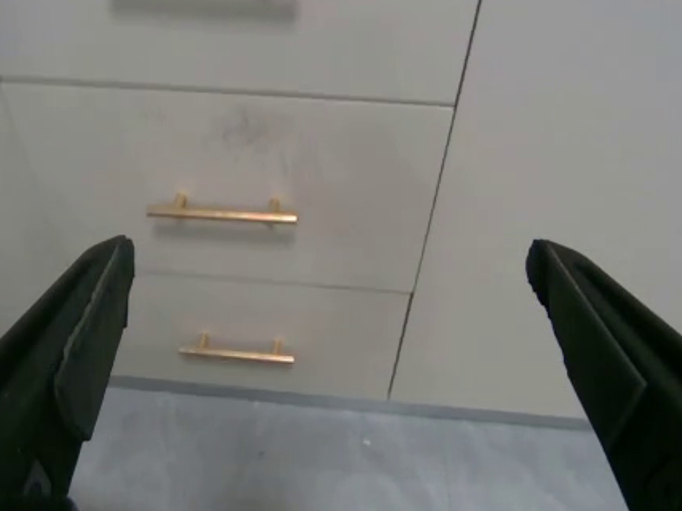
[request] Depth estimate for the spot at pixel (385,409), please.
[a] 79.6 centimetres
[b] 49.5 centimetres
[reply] [a] 79.6 centimetres
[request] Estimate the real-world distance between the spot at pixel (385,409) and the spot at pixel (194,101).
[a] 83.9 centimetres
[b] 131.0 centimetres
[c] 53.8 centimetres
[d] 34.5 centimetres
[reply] [c] 53.8 centimetres
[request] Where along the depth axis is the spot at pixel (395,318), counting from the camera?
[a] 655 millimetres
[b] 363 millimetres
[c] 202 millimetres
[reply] [a] 655 millimetres
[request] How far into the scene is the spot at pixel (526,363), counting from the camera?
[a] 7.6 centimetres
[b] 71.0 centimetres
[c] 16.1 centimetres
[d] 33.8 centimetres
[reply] [b] 71.0 centimetres
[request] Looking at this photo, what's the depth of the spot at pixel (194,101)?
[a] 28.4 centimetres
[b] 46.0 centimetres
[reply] [b] 46.0 centimetres
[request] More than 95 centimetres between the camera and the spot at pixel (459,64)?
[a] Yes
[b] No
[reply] [b] No
